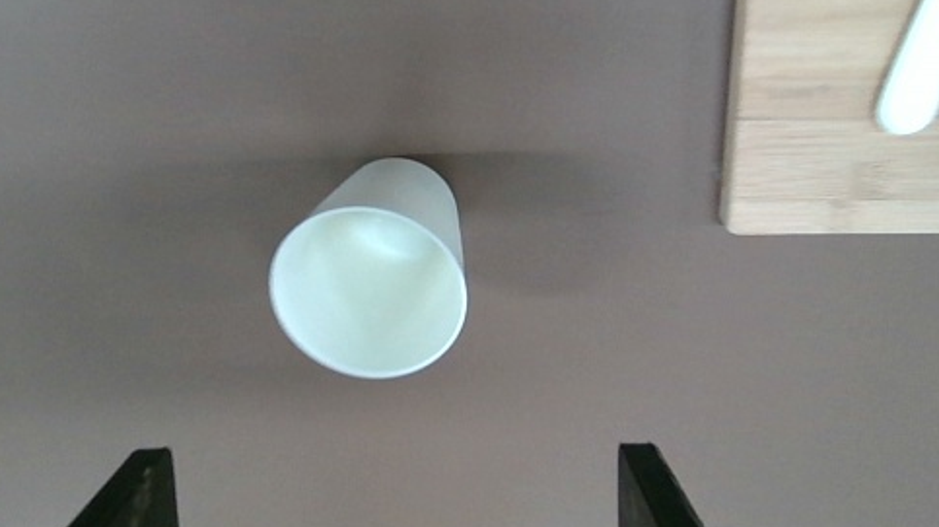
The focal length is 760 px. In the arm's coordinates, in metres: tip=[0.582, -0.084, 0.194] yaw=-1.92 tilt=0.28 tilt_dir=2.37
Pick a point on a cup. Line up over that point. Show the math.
Cup: pixel (366, 281)
Going straight down, the gripper lands at: (467, 156)
Offset right in the picture ≈ -0.043 m
Offset up in the picture ≈ -0.049 m
Picture right, in the arm's axes = (cos(yaw), sin(yaw)) = (cos(-1.92), sin(-1.92)) = (-0.342, -0.940)
Picture up, in the arm's axes = (-sin(yaw), cos(yaw)) = (0.940, -0.342)
Move = offset right × picture right + offset up × picture up = -0.043 × (-0.342, -0.940) + (-0.049) × (0.940, -0.342) = (-0.031, 0.057) m
Target = tip + move = (0.582, -0.084) + (-0.031, 0.057) = (0.551, -0.027) m
Distance to move = √((-0.031)² + 0.057²) = 0.065 m
Lined up already (within 0.02 m)? 0.065 ≥ 0.02, so no
